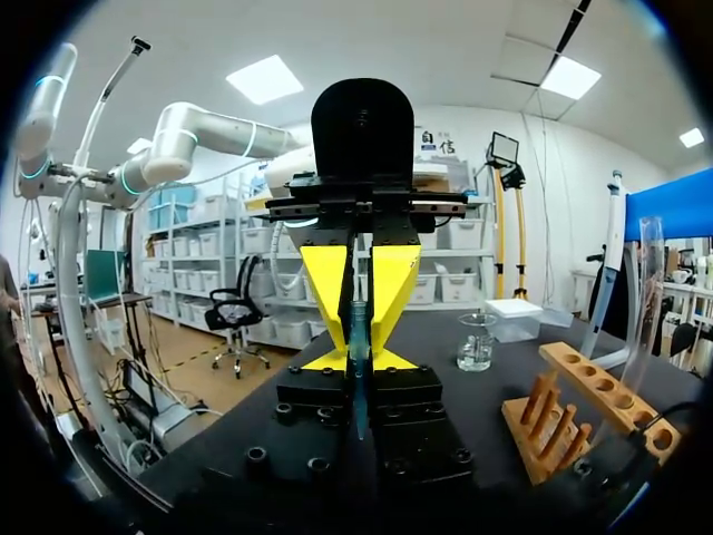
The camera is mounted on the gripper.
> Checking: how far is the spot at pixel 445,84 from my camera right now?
approx. 178.4 cm
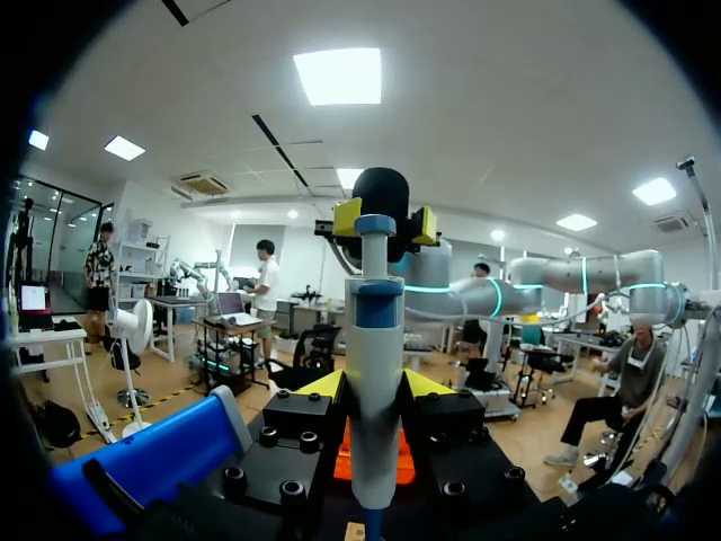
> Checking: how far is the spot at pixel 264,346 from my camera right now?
approx. 273.1 cm
